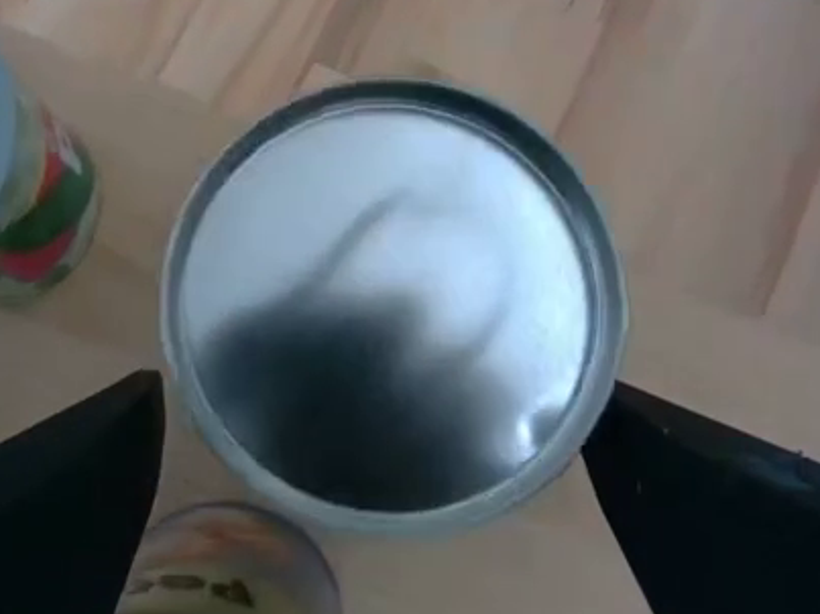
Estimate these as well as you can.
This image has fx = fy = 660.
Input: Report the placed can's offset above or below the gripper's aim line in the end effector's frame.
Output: 2.3 cm up
